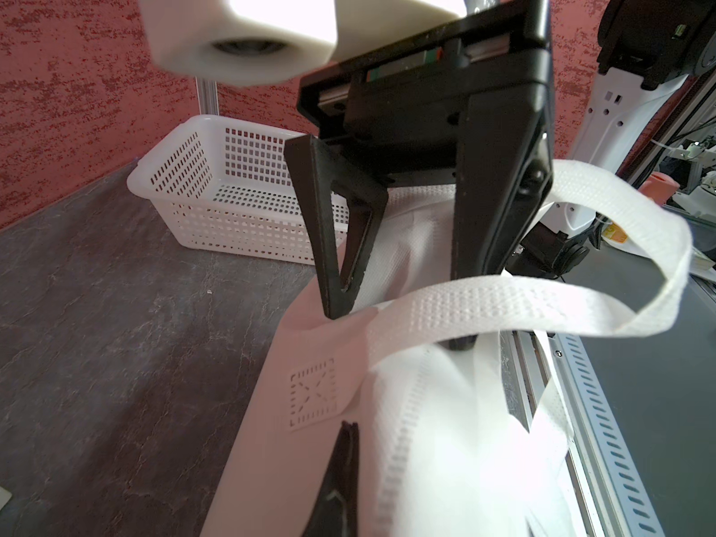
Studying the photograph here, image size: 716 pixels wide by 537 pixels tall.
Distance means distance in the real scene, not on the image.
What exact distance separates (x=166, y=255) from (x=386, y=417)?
0.455 meters

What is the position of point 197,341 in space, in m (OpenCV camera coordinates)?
(-0.185, 0.079, 0.351)

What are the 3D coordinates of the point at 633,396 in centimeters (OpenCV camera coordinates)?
(40.0, 17.3, 43.2)

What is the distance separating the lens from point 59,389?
288mm

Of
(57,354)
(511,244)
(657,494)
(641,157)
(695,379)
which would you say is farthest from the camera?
(641,157)

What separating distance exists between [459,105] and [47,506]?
14.68 inches

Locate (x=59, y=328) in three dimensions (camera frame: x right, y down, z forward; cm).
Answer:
(-32.1, 6.0, 32.9)

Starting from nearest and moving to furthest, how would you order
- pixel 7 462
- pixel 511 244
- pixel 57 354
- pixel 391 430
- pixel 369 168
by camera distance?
pixel 391 430 → pixel 511 244 → pixel 369 168 → pixel 7 462 → pixel 57 354

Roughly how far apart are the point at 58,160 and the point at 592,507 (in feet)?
2.736

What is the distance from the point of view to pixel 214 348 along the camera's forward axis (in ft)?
1.150

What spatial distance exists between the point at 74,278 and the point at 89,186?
0.204m

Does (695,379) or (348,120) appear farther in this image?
(695,379)

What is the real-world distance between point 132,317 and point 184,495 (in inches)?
7.81

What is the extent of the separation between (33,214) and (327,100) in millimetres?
542

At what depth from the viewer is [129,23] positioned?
1.722 feet

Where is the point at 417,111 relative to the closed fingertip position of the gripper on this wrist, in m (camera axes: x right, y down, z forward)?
(0.019, -0.101, 0.009)

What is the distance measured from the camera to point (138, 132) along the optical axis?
23.84 inches

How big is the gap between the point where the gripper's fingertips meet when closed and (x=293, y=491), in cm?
3.9

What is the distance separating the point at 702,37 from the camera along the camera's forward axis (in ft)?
0.790

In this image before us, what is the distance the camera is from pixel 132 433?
27.7cm

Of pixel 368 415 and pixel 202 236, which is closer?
pixel 368 415

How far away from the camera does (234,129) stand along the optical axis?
0.545m

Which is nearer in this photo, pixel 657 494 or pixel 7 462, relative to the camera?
pixel 7 462

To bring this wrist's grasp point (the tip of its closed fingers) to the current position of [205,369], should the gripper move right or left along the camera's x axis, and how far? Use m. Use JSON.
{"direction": "left", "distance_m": 0.167}

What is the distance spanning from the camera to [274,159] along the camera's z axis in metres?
0.576

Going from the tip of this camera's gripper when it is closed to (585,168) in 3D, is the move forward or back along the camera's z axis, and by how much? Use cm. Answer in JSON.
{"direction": "forward", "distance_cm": 2.4}

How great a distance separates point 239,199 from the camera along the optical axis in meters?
0.552
